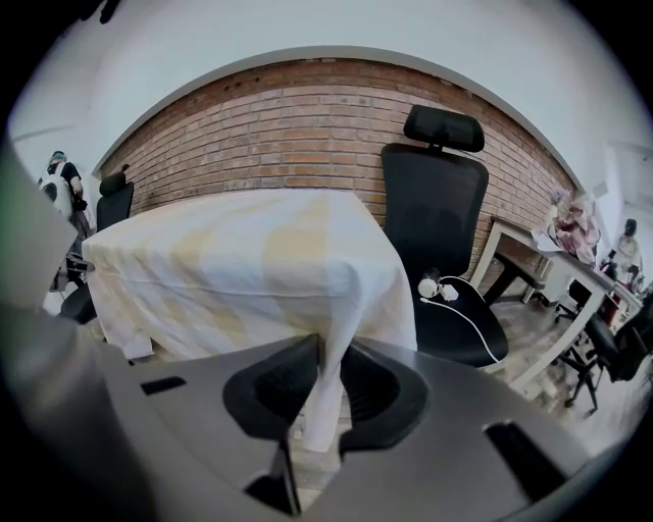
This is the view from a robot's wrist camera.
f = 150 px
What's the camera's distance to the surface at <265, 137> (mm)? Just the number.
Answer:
637
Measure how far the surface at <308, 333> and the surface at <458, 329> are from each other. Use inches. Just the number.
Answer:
21.1
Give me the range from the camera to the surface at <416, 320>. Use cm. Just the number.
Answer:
43.7
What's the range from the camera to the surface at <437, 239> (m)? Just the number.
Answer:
0.622
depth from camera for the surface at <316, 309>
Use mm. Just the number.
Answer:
95
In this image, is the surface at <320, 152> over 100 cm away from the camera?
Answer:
No.
